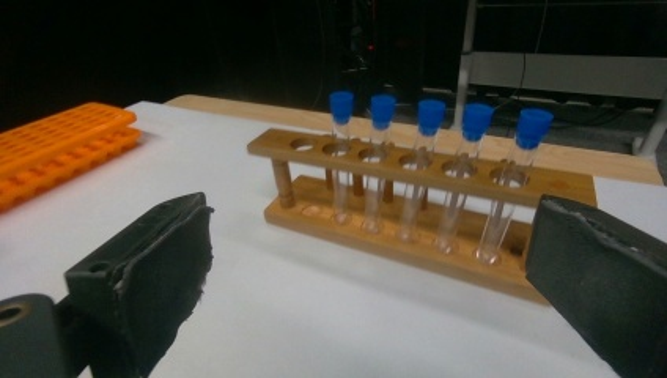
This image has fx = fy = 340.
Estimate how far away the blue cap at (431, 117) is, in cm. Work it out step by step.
Actual span: about 2.3 cm
Edge pixels: (431, 100), (431, 136)
Span in pixels = 136 - 100 = 36 px
Depth = focal length * actual span / span in pixels = 340 * 2.3 / 36 = 21.7 cm
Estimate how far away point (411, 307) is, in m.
0.239
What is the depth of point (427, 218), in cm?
29.3
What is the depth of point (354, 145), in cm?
26.2
